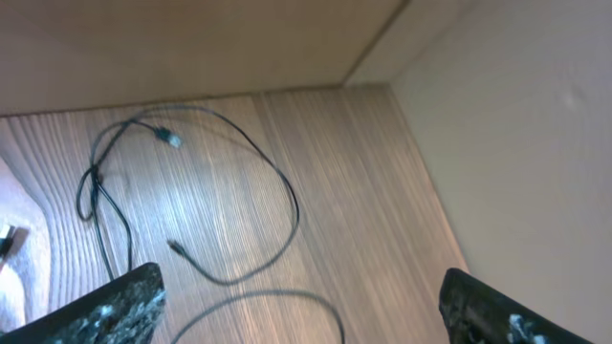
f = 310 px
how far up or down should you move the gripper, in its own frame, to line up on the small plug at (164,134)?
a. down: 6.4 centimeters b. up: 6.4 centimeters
a.
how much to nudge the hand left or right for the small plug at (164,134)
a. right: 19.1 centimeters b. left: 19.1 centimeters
b.
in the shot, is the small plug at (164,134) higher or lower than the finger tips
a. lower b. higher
b.
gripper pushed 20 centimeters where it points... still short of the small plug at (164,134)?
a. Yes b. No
a.
